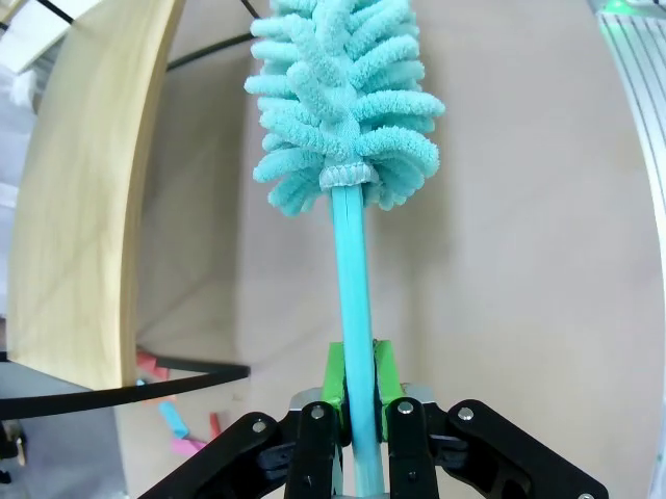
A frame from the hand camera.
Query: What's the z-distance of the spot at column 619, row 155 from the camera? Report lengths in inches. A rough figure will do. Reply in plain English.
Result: The spot at column 619, row 155 sits 11 inches from the camera.
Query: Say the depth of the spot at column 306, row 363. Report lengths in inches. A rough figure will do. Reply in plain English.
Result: In camera coordinates, the spot at column 306, row 363 has a depth of 13 inches.
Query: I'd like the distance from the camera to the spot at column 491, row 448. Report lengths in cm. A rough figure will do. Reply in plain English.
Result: Looking through the camera, the spot at column 491, row 448 is about 8 centimeters away.
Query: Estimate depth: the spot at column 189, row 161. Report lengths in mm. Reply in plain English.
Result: The distance between the lens and the spot at column 189, row 161 is 414 millimeters.
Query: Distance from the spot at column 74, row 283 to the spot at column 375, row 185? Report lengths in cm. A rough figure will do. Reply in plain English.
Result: The actual distance between the spot at column 375, row 185 and the spot at column 74, row 283 is close to 24 centimeters.
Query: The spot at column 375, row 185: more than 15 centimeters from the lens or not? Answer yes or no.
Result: No.
